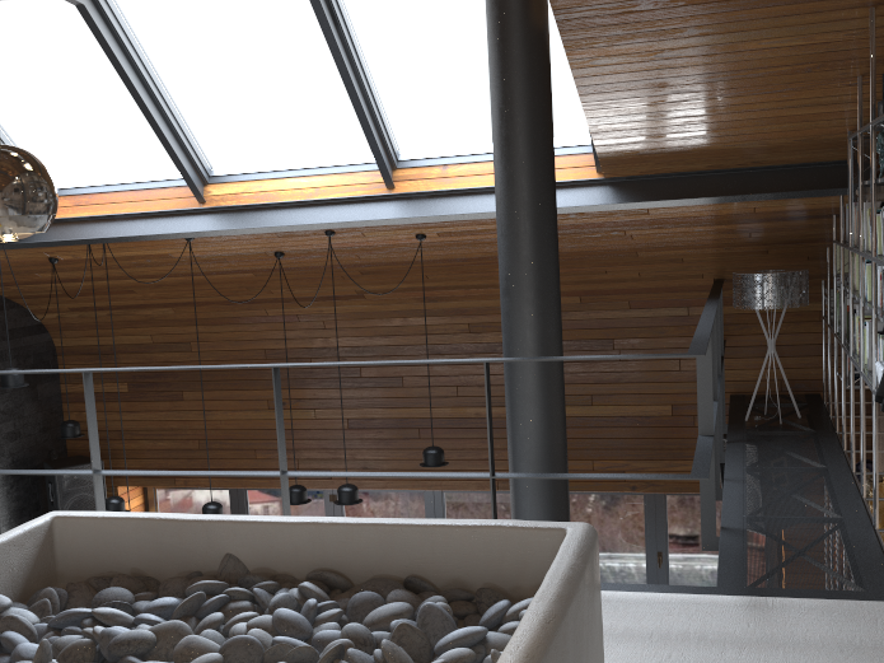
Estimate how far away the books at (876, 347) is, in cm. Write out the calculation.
Opposite edges: (874, 320), (875, 374)
Real span: about 26.1 cm
Apparent span = sqrt((875 - 874)^2 + (374 - 320)^2) = 54 px
Focal length: about 1130 px
Depth = focal length * real span / apparent span = 1130 * 26.1 / 54 = 546.2 cm
